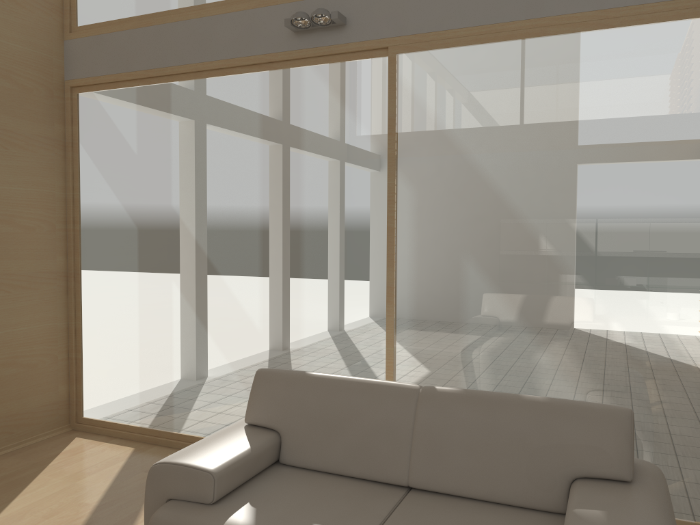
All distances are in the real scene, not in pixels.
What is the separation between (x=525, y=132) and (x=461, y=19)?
0.75 m

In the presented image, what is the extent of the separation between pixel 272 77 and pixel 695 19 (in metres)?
2.40

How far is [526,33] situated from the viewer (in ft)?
10.7

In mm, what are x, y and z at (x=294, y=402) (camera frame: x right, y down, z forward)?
(-271, 680, 2949)

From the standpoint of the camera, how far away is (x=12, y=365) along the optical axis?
4.28 m

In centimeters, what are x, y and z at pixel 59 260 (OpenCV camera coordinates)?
(-222, -1, 462)

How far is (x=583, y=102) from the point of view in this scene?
317cm

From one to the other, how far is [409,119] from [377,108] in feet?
0.74

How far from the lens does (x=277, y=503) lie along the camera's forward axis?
8.20 ft

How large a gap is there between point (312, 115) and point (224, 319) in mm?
1497

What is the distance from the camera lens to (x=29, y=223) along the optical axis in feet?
14.4

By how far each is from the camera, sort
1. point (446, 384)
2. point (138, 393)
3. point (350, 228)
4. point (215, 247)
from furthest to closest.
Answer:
point (138, 393)
point (215, 247)
point (350, 228)
point (446, 384)

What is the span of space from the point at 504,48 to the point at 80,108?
3.17 metres

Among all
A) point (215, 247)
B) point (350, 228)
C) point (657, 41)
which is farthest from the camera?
point (215, 247)

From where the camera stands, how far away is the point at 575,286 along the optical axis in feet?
10.6

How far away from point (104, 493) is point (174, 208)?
1.90 metres

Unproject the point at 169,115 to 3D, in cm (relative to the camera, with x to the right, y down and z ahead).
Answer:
(-127, -103, 428)

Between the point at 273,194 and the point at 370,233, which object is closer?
the point at 370,233

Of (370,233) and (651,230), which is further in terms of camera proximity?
(370,233)

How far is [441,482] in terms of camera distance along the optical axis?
2.58 meters

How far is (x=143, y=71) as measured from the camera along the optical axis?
4323mm

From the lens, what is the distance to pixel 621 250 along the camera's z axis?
313 centimetres

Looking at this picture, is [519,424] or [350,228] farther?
[350,228]
